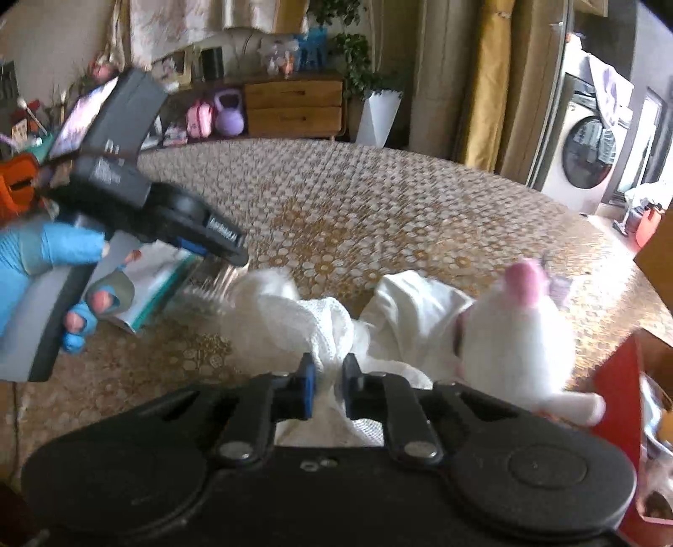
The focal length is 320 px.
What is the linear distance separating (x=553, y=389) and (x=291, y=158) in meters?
0.495

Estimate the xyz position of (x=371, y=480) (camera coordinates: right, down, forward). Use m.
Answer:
(0.008, 0.038, 0.052)

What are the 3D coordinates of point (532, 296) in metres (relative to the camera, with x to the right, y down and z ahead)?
(0.117, 0.006, 0.155)

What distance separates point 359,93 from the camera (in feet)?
4.312

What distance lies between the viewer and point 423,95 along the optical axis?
1.333m

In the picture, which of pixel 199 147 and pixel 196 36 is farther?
pixel 196 36

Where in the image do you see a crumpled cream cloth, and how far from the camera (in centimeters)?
(408,312), 24.8 centimeters

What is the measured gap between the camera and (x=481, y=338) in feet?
0.585

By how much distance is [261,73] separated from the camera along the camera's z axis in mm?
1372

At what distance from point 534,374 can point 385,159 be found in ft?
1.454

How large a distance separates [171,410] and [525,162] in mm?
1620

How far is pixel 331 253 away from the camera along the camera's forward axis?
0.327 m

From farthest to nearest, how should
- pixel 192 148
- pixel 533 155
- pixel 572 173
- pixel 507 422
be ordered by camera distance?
pixel 572 173
pixel 533 155
pixel 192 148
pixel 507 422

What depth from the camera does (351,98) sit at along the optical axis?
1.370 metres

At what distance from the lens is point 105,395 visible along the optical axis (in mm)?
198

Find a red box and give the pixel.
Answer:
[618,379]

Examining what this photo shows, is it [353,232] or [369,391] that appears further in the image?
[353,232]

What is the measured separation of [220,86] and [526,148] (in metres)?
1.554

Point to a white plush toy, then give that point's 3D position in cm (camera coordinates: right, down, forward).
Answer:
(517, 333), at (11.0, 2.7, 15.9)

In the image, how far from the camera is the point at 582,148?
1132 millimetres
